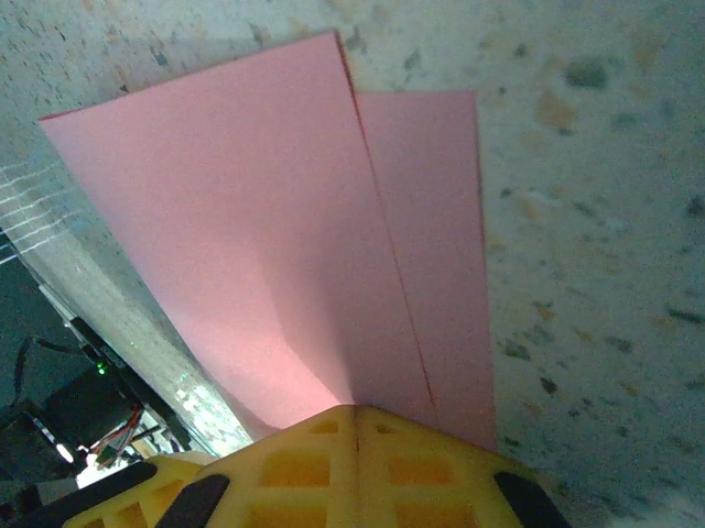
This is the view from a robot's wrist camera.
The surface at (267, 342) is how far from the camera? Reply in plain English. About 10.3 cm from the camera.
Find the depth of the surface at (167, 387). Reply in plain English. I'd estimate 30.1 cm.
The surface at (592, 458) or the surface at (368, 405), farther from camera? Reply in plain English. The surface at (368, 405).
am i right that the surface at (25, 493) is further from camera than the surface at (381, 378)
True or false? true
